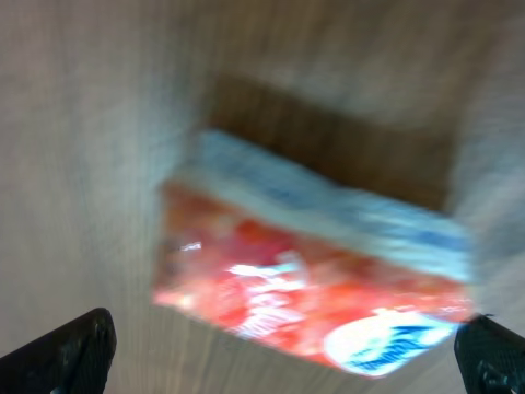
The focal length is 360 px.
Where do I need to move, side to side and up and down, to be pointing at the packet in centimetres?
0.6cm to the right; 2.8cm up
